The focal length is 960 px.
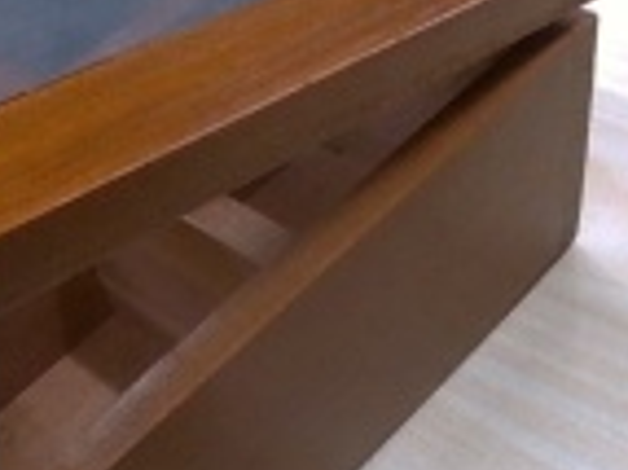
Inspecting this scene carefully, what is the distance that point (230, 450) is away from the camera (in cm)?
12.2

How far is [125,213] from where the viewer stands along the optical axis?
0.316ft

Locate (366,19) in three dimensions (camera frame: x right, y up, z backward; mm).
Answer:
(7, 29, -135)

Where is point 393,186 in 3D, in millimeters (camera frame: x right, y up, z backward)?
(11, 7, -141)

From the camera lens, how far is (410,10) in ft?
0.456

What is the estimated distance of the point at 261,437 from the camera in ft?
0.423

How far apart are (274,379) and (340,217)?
0.094ft

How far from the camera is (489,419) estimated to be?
171 millimetres

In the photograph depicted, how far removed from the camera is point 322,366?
14.1 cm

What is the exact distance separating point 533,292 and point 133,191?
113 millimetres

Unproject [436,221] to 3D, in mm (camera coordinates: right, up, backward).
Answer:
(19, 2, -151)

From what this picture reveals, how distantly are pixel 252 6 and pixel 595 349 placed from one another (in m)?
0.088

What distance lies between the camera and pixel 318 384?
14.2cm

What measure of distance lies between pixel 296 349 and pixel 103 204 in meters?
0.042

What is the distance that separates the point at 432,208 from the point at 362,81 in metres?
0.031

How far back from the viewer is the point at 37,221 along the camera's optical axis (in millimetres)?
89

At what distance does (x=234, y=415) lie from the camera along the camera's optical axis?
11.7 cm
